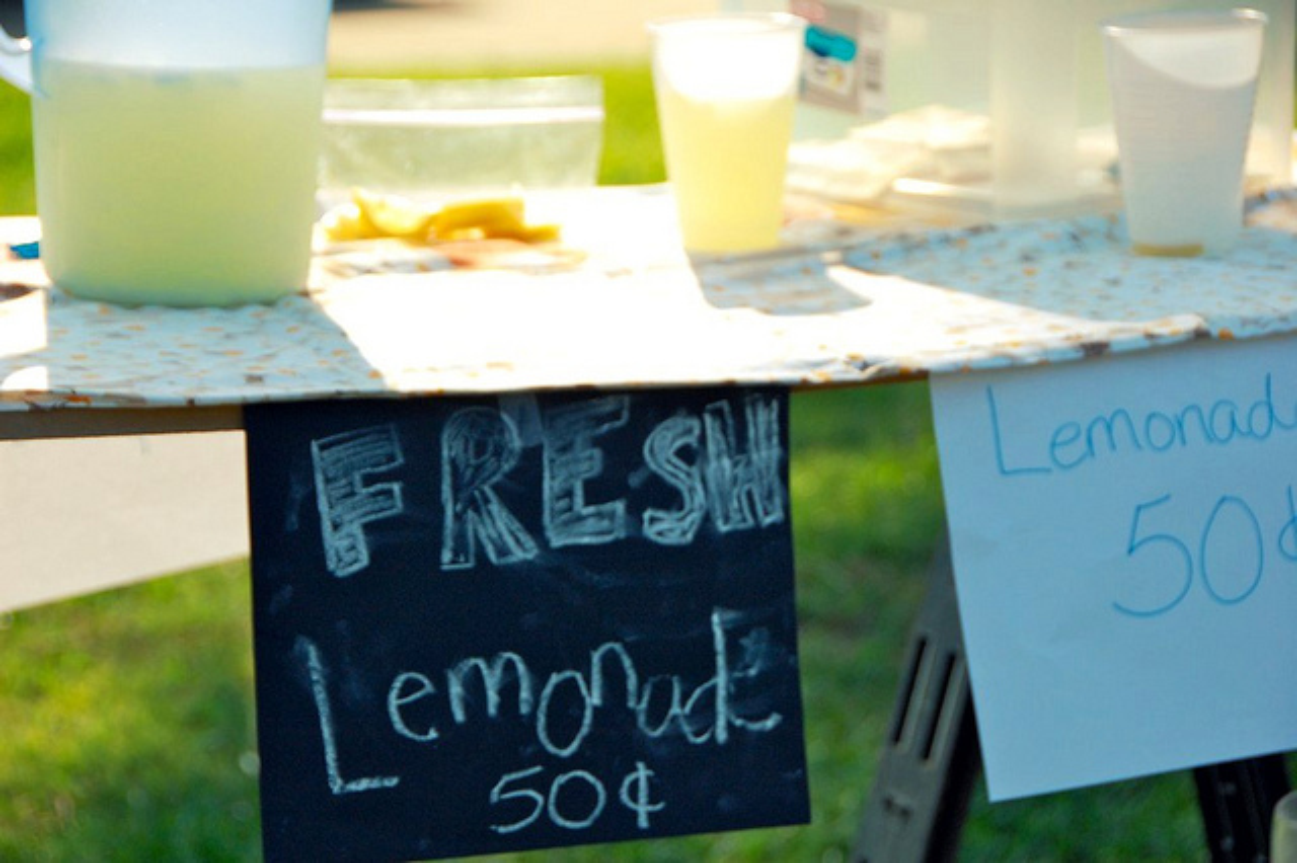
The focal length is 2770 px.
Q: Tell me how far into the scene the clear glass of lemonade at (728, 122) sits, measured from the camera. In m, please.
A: 1.419 m.
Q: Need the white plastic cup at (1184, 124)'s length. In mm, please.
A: 122 mm.
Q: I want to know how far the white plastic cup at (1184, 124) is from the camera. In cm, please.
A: 139.4 cm.
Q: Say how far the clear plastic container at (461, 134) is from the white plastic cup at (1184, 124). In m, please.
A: 0.405 m.
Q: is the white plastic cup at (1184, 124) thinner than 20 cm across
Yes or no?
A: Yes.
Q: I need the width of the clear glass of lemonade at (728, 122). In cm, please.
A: 6.8 cm.
